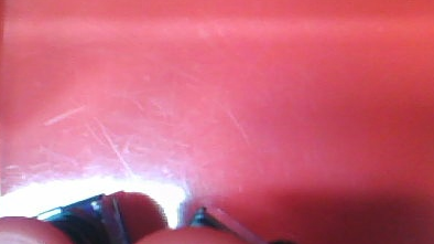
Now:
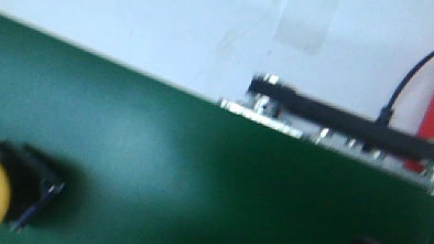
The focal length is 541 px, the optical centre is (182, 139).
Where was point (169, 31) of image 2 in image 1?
out of view
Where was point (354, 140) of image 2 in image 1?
out of view
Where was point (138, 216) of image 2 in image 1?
out of view
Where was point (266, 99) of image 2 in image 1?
out of view
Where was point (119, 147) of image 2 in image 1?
out of view
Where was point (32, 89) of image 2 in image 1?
out of view
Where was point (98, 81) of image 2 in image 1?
out of view
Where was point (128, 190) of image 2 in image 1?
out of view
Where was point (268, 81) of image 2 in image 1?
out of view
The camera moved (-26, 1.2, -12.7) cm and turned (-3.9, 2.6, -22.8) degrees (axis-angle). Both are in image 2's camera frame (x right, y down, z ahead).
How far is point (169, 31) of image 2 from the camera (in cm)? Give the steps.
In image 1: out of view, so can't triangulate
Estimated depth ≈ 34.2 cm
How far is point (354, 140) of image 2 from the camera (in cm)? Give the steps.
In image 1: out of view, so can't triangulate
Estimated depth ≈ 27.3 cm
